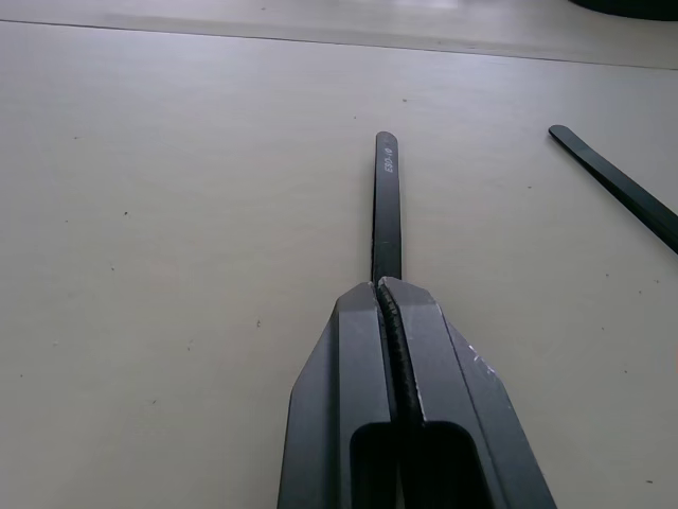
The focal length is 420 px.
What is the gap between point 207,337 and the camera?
9.4cm

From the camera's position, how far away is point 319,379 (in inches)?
2.53

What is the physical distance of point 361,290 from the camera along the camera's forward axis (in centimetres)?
9.1

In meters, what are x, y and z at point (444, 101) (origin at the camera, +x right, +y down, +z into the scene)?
(0.043, -0.062, 0.170)

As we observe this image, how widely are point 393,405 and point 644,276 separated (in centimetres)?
9.3

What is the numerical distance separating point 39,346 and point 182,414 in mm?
39

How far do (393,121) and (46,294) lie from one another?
123mm

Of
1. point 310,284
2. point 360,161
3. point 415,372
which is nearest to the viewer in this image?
point 415,372

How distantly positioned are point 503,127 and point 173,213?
0.404 ft

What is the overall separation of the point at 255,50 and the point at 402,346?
17.3 cm

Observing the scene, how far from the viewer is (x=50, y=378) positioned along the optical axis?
8.7 centimetres

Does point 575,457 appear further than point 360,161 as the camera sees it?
No

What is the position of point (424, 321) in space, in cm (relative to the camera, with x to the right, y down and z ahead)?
(1.5, 1.2, 7.3)

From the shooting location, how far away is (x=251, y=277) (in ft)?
0.346

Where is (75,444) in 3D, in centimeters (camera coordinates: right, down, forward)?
(-5.0, 3.7, 7.9)

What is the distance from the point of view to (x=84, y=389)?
3.39 inches

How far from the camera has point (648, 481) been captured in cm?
7.3

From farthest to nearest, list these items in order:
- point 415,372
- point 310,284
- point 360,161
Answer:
point 360,161 > point 310,284 > point 415,372

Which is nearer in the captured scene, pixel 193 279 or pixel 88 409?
pixel 88 409

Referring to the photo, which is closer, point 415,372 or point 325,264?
point 415,372

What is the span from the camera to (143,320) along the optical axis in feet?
0.318

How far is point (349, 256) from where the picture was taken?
11.0 cm

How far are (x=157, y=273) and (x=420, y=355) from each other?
0.236 feet
